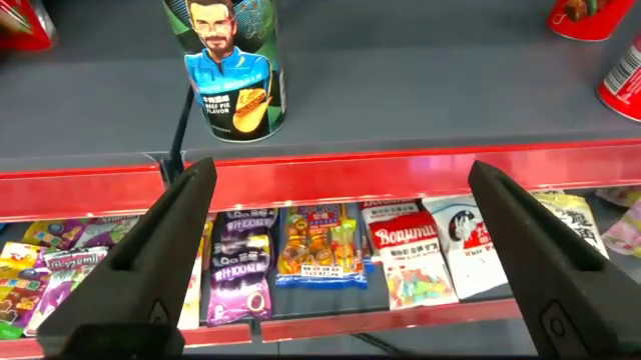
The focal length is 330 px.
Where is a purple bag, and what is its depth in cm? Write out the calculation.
Position in the image: (241, 256)
Edge pixels: (211, 265), (267, 268)
Size in pixels = √((267 - 211)² + (268 - 265)²) = 56 px
True size ≈ 10.3 cm
Distance = focal length · true size / size in pixels = 330 · 10.3 / 56 = 60.7 cm
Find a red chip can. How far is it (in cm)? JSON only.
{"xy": [584, 20], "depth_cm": 33.2}
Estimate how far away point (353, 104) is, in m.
0.27
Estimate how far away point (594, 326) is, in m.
0.07
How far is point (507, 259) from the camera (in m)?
0.10
